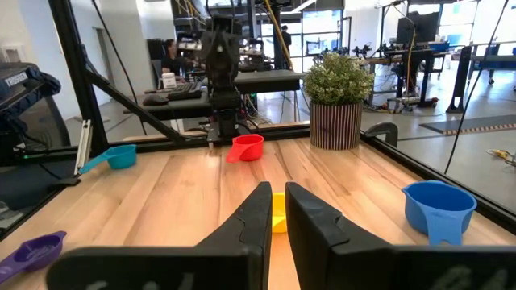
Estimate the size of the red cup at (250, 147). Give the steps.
Real span ≈ 8.0 cm
Edges: (230, 149), (262, 146)
Span in pixels = sqrt((262 - 230)^2 + (149 - 146)^2) = 32 px
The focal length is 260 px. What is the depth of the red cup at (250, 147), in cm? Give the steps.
Distance from the camera = focal length * real span / span in pixels = 260 * 8.0 / 32 = 65.0 cm
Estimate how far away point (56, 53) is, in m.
4.561
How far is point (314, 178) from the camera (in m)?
0.527
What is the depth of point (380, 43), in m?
4.970
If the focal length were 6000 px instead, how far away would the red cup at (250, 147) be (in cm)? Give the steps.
Distance from the camera = focal length * real span / span in pixels = 6000 * 8.0 / 32 = 1500.0 cm
